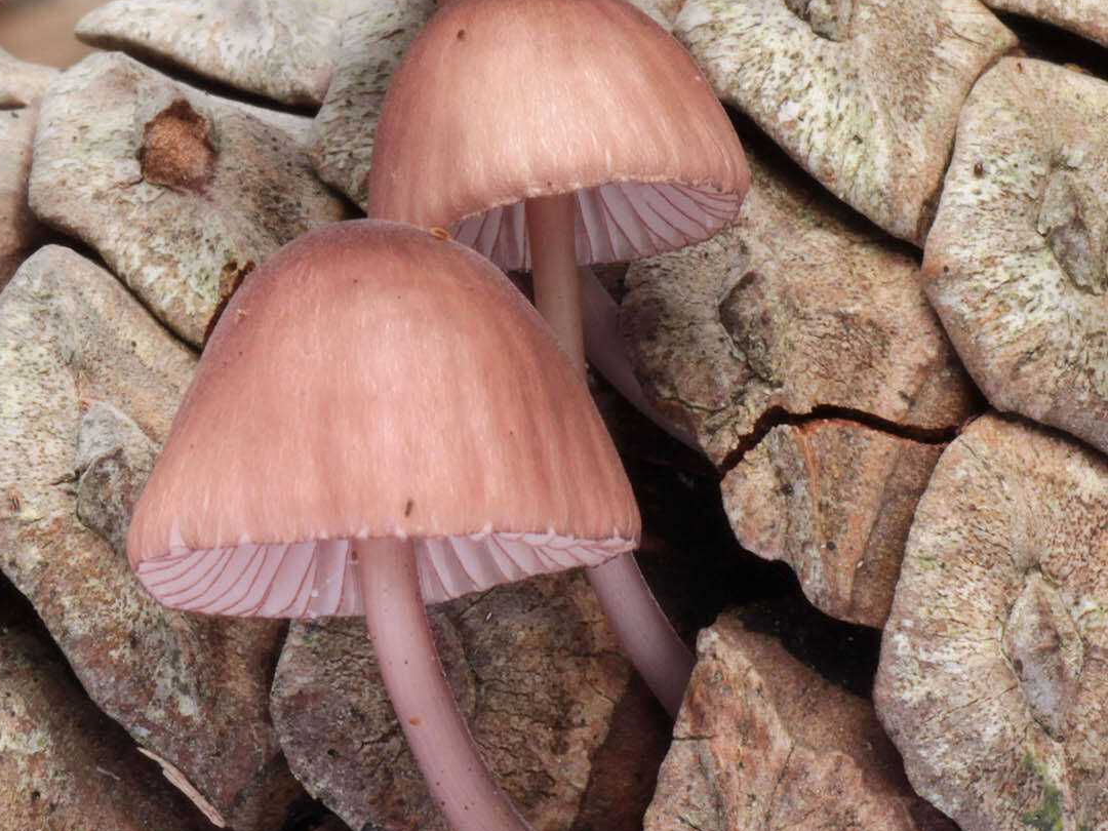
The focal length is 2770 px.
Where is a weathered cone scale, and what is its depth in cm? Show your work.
Position in the image: (77, 523)
Endpoints: (18, 272), (232, 828)
Size in pixels = sqrt((232 - 18)^2 + (828 - 272)^2) = 596 px
Actual size: about 1.5 cm
Distance from the camera = focal length * actual size / size in pixels = 2770 * 1.5 / 596 = 7.0 cm
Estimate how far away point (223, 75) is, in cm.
8.2
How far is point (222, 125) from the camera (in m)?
0.078
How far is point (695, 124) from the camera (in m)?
0.066
